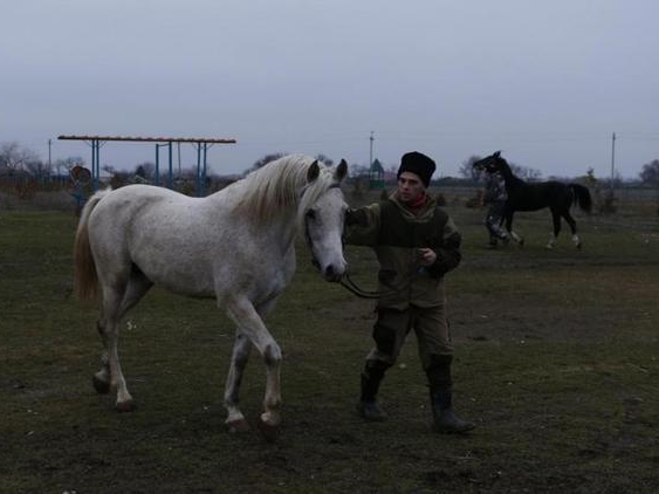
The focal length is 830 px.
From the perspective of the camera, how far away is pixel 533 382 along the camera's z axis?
6860mm

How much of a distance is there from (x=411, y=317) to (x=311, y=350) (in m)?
2.77

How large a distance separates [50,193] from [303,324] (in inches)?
1102

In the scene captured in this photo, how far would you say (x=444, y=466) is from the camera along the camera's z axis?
184 inches

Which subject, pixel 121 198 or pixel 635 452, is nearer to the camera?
pixel 635 452

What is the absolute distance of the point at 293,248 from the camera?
17.8 feet

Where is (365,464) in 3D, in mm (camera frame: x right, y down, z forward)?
(204, 1226, 4693)

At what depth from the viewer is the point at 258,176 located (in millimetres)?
5302

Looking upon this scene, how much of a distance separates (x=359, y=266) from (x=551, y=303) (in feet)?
14.7

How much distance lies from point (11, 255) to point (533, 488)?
43.8ft

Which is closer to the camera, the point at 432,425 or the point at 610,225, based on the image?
the point at 432,425

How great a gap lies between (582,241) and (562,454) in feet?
54.9

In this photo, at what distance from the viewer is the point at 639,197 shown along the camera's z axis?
2321 inches

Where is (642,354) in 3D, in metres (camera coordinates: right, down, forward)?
(2.98, 1.02, 8.05)

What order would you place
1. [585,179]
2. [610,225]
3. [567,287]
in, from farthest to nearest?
[585,179]
[610,225]
[567,287]

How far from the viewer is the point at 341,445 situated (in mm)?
5055

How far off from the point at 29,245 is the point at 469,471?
570 inches

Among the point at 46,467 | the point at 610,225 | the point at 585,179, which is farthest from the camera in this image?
the point at 585,179

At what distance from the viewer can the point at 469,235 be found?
855 inches

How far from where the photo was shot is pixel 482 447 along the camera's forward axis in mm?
5037

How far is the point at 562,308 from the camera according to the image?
36.7 feet

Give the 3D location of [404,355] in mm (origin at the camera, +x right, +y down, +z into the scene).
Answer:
(712, 1031, 7929)

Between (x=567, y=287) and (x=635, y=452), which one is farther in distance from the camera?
(x=567, y=287)
